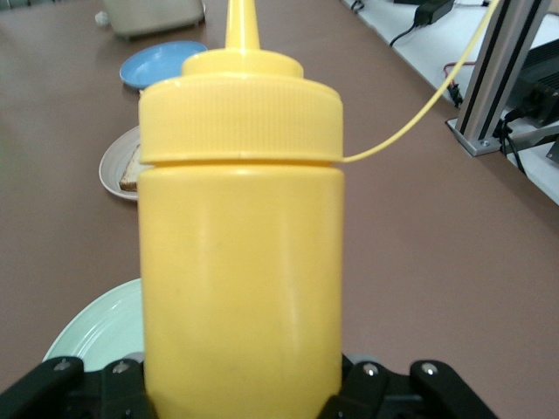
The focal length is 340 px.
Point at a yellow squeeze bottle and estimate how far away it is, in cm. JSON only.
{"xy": [241, 192], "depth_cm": 7.7}
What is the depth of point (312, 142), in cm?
8.4
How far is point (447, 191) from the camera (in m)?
0.444
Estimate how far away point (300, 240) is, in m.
0.081
